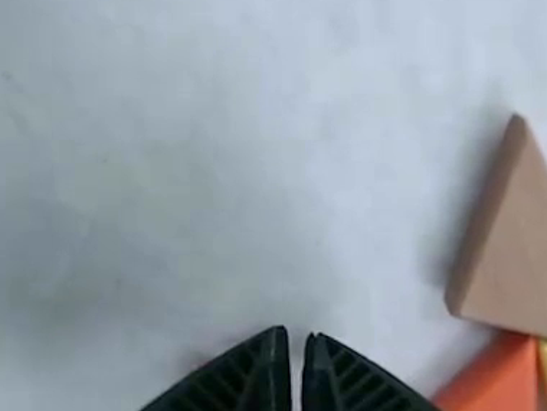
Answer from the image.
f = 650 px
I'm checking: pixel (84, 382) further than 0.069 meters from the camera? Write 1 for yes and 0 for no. 1
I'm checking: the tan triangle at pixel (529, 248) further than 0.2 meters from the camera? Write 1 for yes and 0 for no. 0
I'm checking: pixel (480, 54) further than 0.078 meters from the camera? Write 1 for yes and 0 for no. 1
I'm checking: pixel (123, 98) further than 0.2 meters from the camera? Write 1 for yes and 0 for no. 0
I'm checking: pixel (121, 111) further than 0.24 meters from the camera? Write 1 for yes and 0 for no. 0
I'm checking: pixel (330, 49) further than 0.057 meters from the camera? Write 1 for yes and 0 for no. 1
